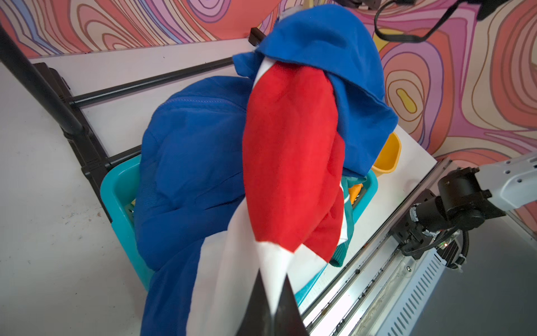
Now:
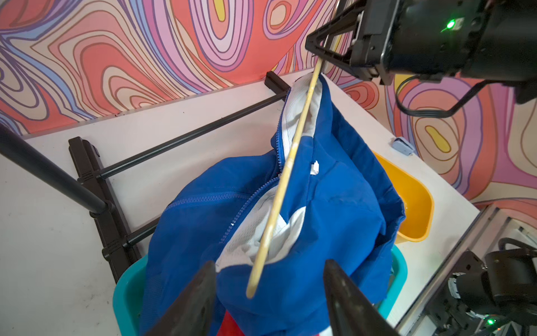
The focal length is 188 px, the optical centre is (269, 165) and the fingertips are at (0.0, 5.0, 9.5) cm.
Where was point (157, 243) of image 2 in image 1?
[153, 132]
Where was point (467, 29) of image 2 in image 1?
out of view
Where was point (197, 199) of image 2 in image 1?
[189, 100]
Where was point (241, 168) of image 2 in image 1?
[227, 83]
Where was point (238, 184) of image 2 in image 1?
[227, 95]
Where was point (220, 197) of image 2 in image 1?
[210, 101]
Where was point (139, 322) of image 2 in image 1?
[132, 212]
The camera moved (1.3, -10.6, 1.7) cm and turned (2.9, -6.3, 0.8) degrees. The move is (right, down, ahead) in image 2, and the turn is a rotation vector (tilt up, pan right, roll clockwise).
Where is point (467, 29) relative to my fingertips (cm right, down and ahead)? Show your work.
Same point in image 1: out of view, so can't triangulate
Estimated depth ≈ 14.2 cm
Right of the camera ≈ 15.0 cm
Down from the camera ≈ -9.7 cm
Offset = (right, down, depth) - fingertips = (15.0, -9.7, 14.2) - (0.0, 5.0, 9.5) = (15.0, -14.7, 4.7) cm
Between the fingers? no
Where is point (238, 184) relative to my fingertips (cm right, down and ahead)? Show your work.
Same point in image 1: (227, 95)
Lens distortion: small, but non-square pixels can throw off triangulation
Estimated depth ≈ 26.9 cm
Right of the camera ≈ -4.4 cm
Down from the camera ≈ 2.5 cm
Offset = (right, down, depth) - fingertips = (-4.4, 2.5, 26.9) - (0.0, 5.0, 9.5) = (-4.4, -2.5, 17.4) cm
Between the fingers? no
